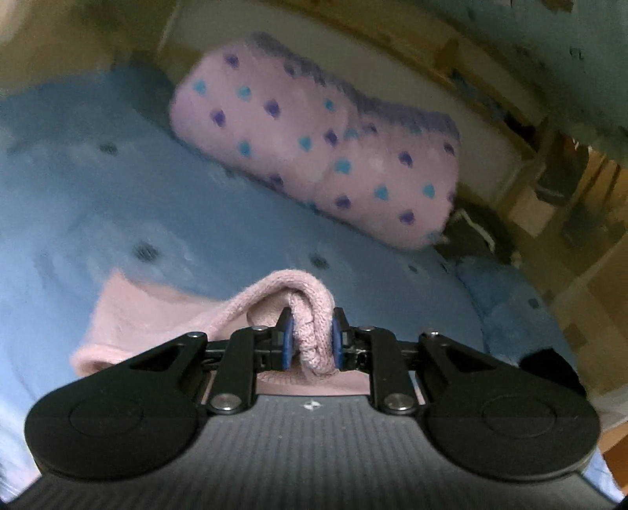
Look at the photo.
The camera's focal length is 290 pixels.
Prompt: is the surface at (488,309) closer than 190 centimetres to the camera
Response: yes

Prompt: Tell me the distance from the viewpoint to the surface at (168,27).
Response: The surface at (168,27) appears at a camera distance of 100.4 centimetres.

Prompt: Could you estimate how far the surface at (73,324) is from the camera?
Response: Relative to the camera, the surface at (73,324) sits at a depth of 25.4 centimetres.

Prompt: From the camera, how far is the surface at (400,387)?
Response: From the viewpoint of this photo, the surface at (400,387) is 6.7 centimetres away.

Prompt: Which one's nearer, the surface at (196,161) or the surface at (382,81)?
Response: Of the two, the surface at (196,161) and the surface at (382,81), the one nearest the camera is the surface at (196,161).

